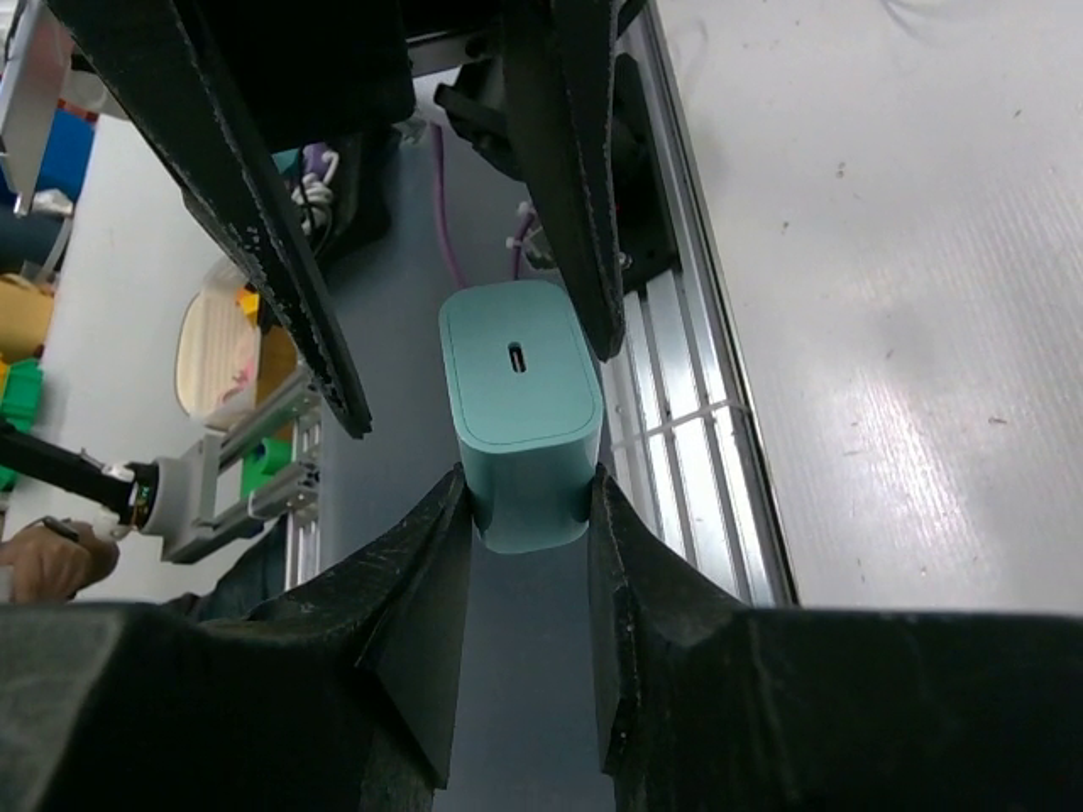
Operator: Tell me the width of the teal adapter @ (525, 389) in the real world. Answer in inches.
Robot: Looks like 1.1 in.
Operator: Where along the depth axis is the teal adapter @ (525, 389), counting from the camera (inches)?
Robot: 4.9 in, roughly.
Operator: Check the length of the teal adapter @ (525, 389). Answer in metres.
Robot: I make the teal adapter @ (525, 389) about 0.056 m.
